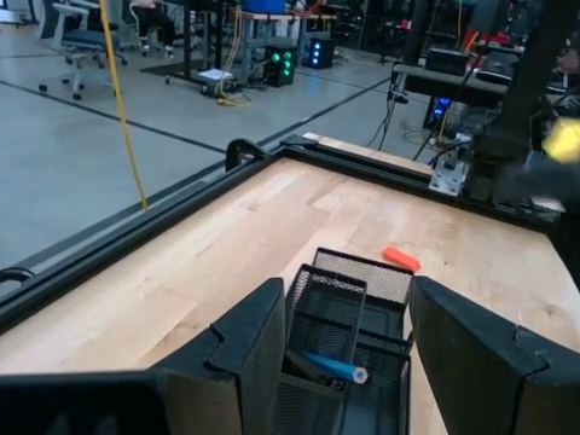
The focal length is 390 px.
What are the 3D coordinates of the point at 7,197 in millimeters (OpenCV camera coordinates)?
(-1446, -102, 2078)

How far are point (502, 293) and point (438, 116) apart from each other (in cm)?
329.2

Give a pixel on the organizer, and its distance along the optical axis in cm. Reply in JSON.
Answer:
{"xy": [344, 320], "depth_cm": 30.9}

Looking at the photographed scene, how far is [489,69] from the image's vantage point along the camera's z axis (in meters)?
1.07

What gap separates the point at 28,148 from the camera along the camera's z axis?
259.5 centimetres

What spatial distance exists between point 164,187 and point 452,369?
2.41 m

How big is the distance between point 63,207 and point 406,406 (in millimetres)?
2166

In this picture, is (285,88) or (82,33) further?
(285,88)

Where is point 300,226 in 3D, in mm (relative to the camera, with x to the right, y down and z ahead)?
(15, 13, 545)

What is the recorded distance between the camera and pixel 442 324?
0.272 feet

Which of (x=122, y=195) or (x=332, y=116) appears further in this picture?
(x=332, y=116)

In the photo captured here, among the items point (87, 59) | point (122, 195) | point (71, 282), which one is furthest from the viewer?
point (87, 59)

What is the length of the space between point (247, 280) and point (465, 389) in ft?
1.20

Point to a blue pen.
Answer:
(328, 361)

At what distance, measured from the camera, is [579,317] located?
17.21 inches

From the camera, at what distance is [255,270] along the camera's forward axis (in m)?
0.45

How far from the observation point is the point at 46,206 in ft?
6.70

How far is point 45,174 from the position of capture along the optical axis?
232.3 centimetres

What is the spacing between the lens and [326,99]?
456.5cm
